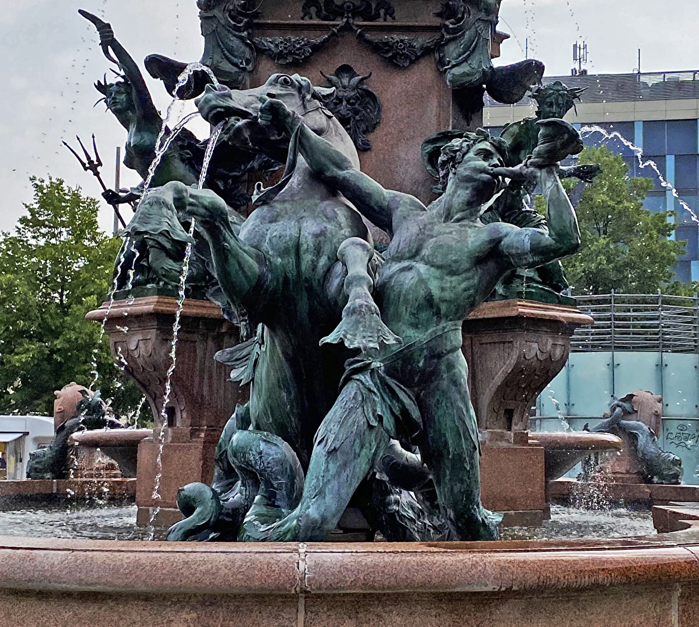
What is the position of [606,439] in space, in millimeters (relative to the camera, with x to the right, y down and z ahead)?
(2147, 1057, 8336)

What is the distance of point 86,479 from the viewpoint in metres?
9.69

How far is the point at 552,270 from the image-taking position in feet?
24.0

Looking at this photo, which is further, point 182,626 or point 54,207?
point 54,207

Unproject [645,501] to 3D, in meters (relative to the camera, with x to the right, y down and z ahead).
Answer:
(2.78, 1.76, 9.36)

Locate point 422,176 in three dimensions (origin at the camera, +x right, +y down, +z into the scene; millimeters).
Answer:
(573, -1076, 7805)

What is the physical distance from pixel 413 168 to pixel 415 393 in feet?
12.7

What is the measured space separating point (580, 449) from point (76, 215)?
64.3ft

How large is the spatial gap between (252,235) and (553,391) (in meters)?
21.4

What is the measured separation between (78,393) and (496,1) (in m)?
6.87

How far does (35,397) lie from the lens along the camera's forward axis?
2484 centimetres

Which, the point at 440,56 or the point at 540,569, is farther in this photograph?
the point at 440,56

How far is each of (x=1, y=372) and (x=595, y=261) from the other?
17.3 m

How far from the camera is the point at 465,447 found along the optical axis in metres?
4.27

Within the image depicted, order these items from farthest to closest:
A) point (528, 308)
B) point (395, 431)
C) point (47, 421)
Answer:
point (47, 421)
point (528, 308)
point (395, 431)

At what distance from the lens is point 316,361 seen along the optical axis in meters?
4.55

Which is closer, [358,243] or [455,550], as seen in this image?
[455,550]

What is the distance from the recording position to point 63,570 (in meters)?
2.91

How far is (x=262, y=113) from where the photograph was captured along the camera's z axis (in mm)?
4738

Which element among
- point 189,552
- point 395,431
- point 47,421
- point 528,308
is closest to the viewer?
point 189,552

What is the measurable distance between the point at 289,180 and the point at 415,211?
2.11 feet

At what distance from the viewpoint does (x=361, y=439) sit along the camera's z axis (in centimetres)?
402

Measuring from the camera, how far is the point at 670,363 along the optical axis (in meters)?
24.7
